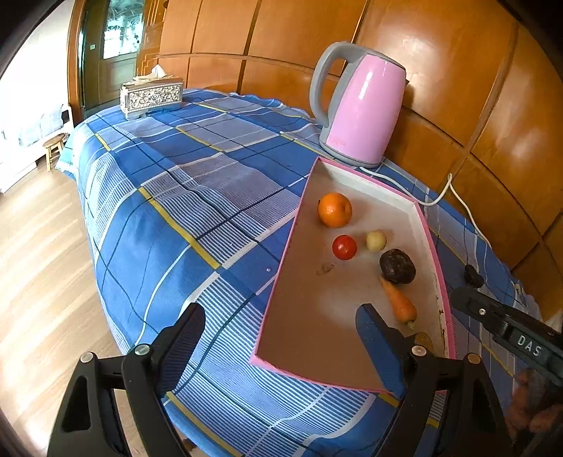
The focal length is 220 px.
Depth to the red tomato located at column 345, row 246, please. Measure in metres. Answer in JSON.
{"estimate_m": 0.207}
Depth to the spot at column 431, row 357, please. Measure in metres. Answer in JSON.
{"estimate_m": 0.061}
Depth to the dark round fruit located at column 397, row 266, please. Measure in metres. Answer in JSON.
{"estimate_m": 0.203}
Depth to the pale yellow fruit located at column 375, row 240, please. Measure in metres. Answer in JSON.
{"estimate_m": 0.227}
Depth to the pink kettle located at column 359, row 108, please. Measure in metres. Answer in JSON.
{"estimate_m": 0.318}
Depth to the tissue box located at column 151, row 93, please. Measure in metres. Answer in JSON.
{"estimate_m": 0.371}
